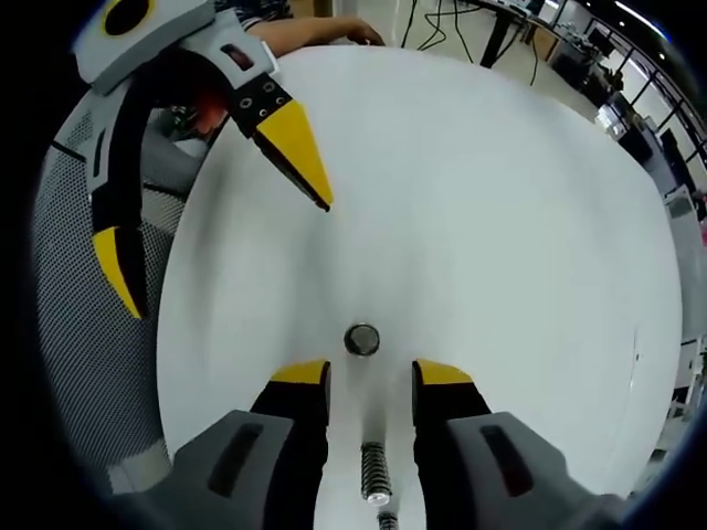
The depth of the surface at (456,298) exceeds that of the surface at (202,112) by 6.3 centimetres.
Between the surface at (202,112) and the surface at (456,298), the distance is 20.5 centimetres.
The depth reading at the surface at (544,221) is 17.6 centimetres.
